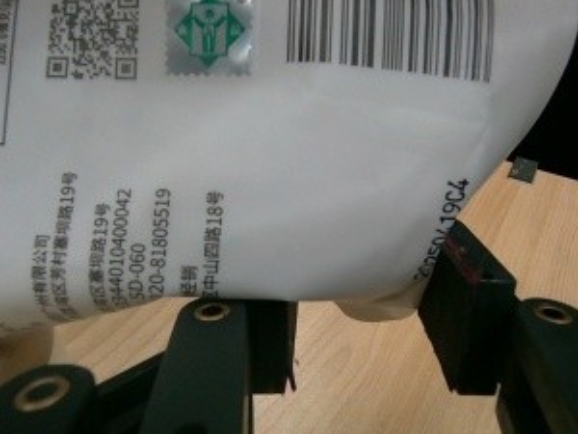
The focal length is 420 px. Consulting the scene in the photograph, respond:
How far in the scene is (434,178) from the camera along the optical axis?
2.64 inches

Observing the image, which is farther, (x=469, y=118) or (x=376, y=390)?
(x=376, y=390)

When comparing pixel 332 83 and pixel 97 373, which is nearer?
pixel 332 83

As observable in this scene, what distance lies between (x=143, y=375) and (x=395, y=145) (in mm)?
54

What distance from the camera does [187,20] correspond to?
0.065 m

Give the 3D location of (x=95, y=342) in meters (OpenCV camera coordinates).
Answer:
(-0.097, 0.063, 0.215)

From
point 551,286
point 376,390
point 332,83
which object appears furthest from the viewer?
point 551,286

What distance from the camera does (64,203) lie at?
6.7 cm

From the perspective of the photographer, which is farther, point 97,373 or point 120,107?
point 97,373

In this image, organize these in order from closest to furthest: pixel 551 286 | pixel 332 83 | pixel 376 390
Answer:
1. pixel 332 83
2. pixel 376 390
3. pixel 551 286

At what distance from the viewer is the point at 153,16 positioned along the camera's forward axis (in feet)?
0.214

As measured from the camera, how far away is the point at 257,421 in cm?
18.0

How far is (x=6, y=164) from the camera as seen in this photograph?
0.067m

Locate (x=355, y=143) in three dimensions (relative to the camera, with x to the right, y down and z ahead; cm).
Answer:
(1.0, -1.1, 6.5)

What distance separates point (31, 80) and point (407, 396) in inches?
7.33

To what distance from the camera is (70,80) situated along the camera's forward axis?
0.067 m

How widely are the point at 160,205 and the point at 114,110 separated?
1.6 cm

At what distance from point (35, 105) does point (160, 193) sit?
0.078ft

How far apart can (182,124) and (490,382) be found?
2.78 inches

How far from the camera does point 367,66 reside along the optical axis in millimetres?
64

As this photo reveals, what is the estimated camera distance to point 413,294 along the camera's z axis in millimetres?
83

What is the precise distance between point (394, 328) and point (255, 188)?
0.181 m

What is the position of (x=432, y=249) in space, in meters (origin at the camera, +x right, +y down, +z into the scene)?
(0.026, 0.006, 0.073)
